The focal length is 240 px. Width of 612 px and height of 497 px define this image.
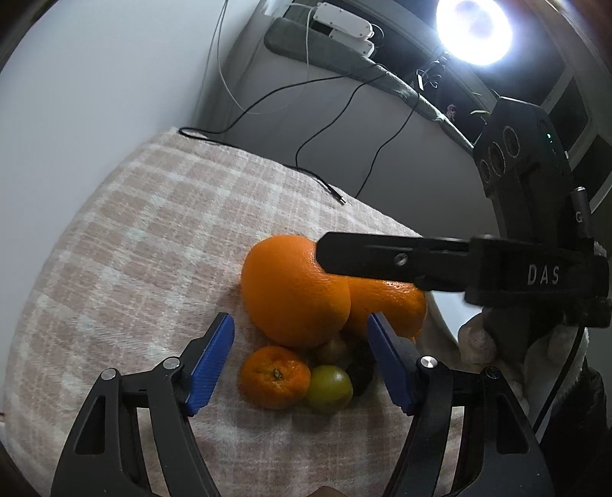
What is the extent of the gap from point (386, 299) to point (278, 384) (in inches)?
3.50

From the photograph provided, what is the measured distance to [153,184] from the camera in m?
0.176

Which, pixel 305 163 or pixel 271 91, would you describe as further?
pixel 305 163

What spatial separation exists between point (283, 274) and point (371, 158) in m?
0.507

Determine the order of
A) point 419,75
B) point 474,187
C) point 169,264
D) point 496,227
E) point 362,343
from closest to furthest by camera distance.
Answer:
point 169,264
point 362,343
point 419,75
point 474,187
point 496,227

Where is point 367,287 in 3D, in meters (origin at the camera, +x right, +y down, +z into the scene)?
(0.045, 0.023, 0.156)

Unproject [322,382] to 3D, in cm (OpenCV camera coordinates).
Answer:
(1.2, 7.7, 12.5)

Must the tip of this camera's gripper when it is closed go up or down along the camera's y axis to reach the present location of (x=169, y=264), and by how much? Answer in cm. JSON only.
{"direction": "up", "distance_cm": 2.8}

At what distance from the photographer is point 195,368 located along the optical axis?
0.073 metres

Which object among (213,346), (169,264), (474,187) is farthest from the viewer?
(474,187)

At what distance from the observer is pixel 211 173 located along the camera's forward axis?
0.217 m

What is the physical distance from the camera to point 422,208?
639mm

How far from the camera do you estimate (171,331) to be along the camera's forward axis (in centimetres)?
12.1

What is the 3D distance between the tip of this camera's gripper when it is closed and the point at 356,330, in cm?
5.4

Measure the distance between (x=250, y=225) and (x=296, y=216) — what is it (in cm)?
5.5

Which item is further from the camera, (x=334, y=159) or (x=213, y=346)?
(x=334, y=159)

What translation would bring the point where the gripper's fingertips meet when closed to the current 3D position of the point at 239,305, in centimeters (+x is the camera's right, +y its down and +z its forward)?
(-4.2, 0.1, 2.4)

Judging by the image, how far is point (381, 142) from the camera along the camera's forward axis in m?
0.492

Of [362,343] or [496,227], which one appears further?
[496,227]

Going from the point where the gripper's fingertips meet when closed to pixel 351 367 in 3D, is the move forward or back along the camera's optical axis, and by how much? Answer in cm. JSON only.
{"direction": "forward", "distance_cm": 2.1}

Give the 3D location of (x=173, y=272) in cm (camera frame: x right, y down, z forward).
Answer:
(-8.8, 1.2, 14.4)

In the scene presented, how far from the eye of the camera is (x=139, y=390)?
59 mm

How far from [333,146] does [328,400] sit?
1.716 ft

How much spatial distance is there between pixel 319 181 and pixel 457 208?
22.72 inches

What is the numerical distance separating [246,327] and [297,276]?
5.3cm

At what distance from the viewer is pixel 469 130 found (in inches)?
38.69

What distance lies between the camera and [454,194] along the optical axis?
1.922ft
